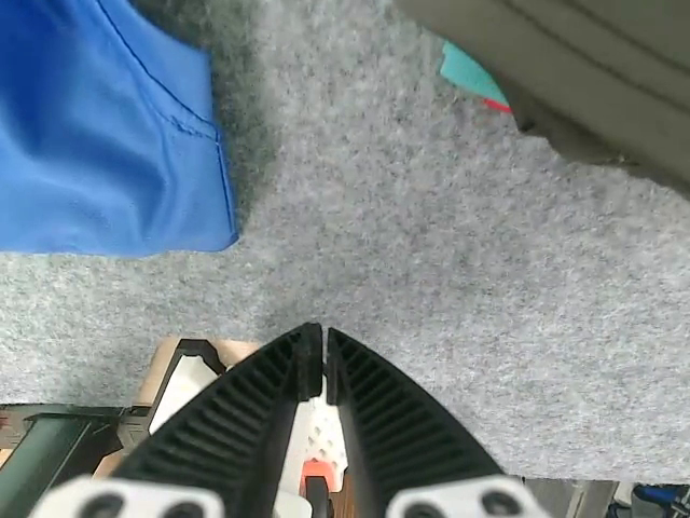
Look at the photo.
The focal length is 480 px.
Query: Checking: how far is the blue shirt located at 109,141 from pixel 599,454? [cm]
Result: 26.7 cm
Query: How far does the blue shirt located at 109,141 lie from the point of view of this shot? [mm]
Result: 166 mm
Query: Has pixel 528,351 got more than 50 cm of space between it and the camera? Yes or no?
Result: no
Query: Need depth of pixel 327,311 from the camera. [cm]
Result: 21.5 cm
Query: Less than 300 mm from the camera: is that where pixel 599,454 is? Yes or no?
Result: yes
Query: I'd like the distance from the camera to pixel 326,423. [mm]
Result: 240 mm
